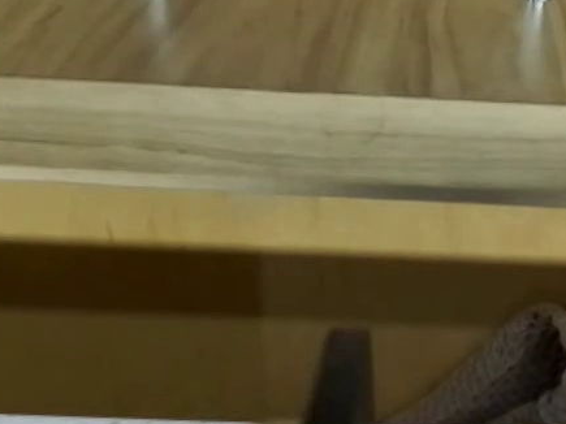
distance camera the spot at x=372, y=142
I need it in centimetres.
The camera is 20 centimetres from the spot at x=372, y=142.
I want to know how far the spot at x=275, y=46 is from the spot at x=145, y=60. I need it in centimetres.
Estimated: 3 centimetres.
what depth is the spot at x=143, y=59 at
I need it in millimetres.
Close to 210 millimetres.
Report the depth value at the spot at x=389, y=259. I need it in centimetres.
Estimated at 33 centimetres.
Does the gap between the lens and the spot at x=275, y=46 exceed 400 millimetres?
No.
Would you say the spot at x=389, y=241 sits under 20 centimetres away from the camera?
No.
